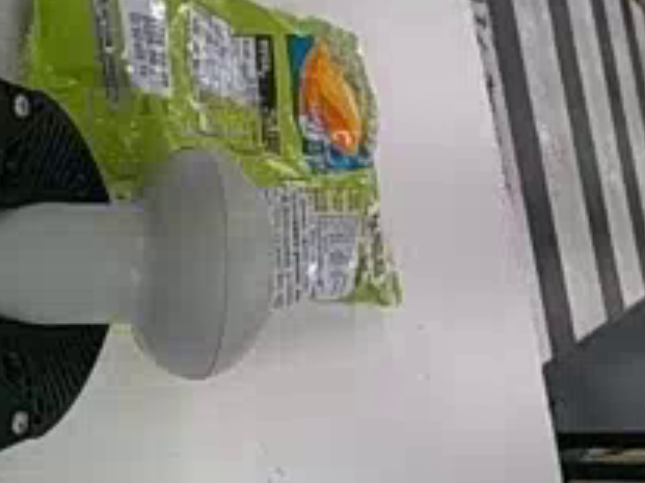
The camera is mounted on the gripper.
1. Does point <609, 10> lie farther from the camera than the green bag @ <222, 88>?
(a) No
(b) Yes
b
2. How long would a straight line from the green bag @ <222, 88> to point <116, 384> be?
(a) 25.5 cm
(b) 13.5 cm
b
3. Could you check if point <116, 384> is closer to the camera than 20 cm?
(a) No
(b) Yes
a
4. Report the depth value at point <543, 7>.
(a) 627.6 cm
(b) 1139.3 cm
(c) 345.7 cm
c
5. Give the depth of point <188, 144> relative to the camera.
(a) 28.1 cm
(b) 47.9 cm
a
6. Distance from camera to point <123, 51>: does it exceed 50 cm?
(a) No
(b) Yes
a
